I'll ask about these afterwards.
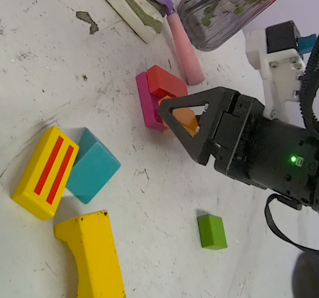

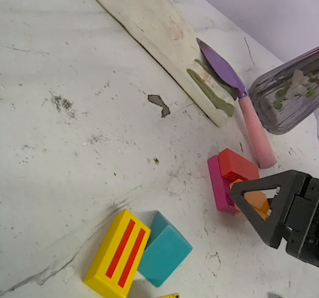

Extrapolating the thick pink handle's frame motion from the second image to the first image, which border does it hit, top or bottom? top
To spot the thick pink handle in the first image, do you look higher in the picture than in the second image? yes
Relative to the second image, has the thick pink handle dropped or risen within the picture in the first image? risen
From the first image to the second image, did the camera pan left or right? left
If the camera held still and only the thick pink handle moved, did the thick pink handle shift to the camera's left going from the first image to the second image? no
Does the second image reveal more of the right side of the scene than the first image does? no
